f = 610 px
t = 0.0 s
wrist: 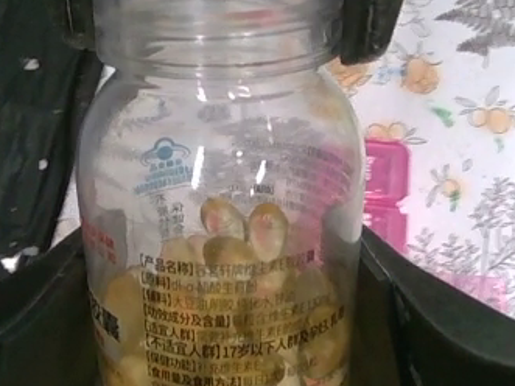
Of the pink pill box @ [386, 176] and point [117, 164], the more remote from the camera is the pink pill box @ [386, 176].
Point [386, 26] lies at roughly 9.2 cm from the camera.
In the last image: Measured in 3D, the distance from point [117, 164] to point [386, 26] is 4.6 cm.
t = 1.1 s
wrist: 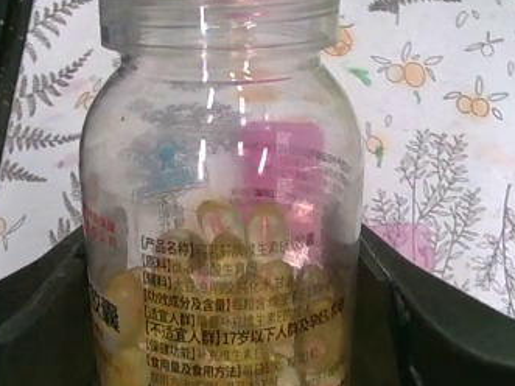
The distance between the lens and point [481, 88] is 31.0 cm.
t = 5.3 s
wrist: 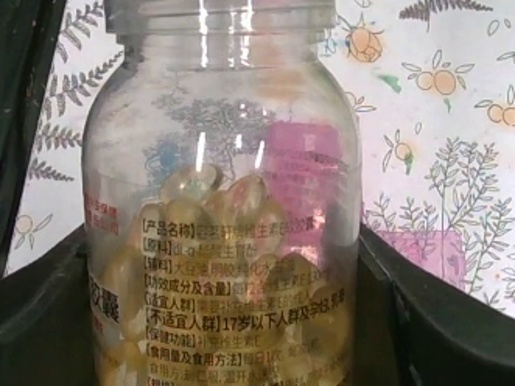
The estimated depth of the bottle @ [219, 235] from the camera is 9.6 cm.
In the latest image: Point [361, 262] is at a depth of 11.7 cm.
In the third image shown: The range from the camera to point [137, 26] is 9.3 cm.
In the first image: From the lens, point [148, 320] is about 9.8 cm away.
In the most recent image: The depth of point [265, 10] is 9.1 cm.
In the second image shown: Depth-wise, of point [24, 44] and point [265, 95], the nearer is point [265, 95].
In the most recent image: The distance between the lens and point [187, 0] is 8.9 cm.
